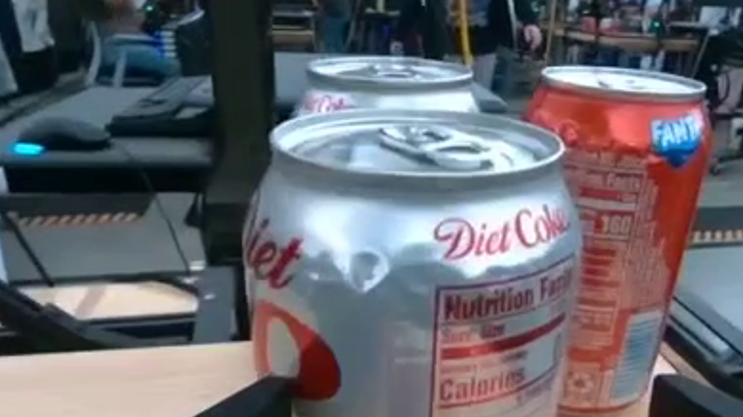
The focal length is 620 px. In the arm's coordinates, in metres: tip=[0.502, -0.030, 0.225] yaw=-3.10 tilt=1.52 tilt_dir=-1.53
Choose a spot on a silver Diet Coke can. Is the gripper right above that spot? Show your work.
Silver Diet Coke can: at (425, 343)
Going straight down, the gripper lands at: (479, 393)
Error right in the picture: about -0.010 m
Error up in the picture: about -0.001 m
Picture right, in the arm's axes = (cos(yaw), sin(yaw)) = (cos(-3.10), sin(-3.10)) = (-0.999, -0.042)
Picture up, in the arm's axes = (-sin(yaw), cos(yaw)) = (0.042, -0.999)
Move = error right * picture right + error up * picture up = -0.010 * (-0.999, -0.042) + (-0.001) * (0.042, -0.999) = (0.010, 0.001) m
New position = tip + move = (0.502, -0.030) + (0.010, 0.001) = (0.512, -0.029) m
Distance to move = sqrt(0.010^2 + 0.001^2) = 0.010 m
Lined up (within 0.02 m)? 0.010 < 0.02, so yes
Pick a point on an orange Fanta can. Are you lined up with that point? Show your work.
Orange Fanta can: at (625, 231)
Going straight down, the gripper lands at: (479, 393)
Error right in the picture: about 0.056 m
Error up in the picture: about 0.096 m
Picture right, in the arm's axes = (cos(yaw), sin(yaw)) = (cos(-3.10), sin(-3.10)) = (-0.999, -0.042)
Picture up, in the arm's axes = (-sin(yaw), cos(yaw)) = (0.042, -0.999)
Move = error right * picture right + error up * picture up = 0.056 * (-0.999, -0.042) + 0.096 * (0.042, -0.999) = (-0.052, -0.098) m
New position = tip + move = (0.502, -0.030) + (-0.052, -0.098) = (0.450, -0.128) m
Distance to move = sqrt((-0.052)^2 + (-0.098)^2) = 0.111 m
Lined up (within 0.02 m)? 0.111 >= 0.02, so no
